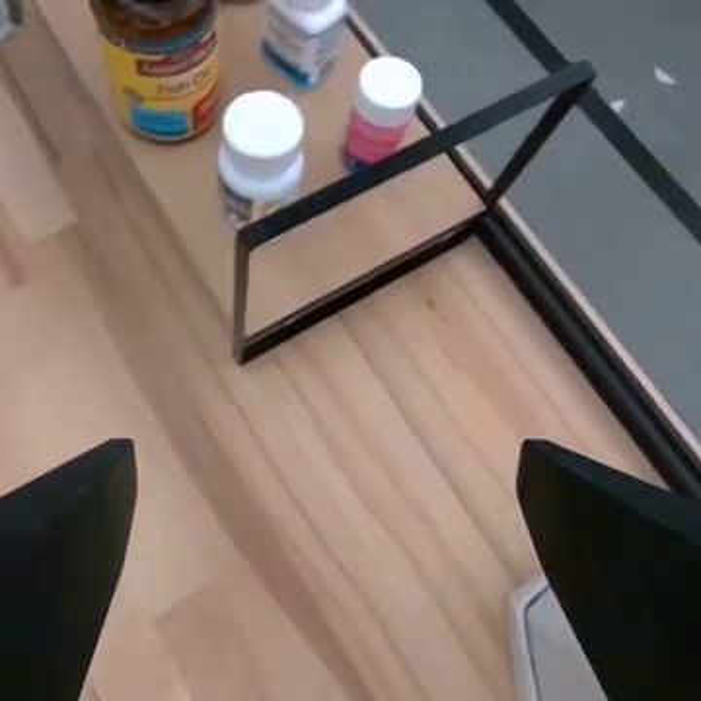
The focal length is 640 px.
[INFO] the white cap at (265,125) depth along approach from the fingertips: 27 cm.
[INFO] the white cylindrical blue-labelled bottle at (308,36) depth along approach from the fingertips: 37 cm.
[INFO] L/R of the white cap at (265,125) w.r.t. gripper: Left.
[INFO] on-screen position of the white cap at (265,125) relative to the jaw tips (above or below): Above.
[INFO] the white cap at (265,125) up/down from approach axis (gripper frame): 5 cm up.
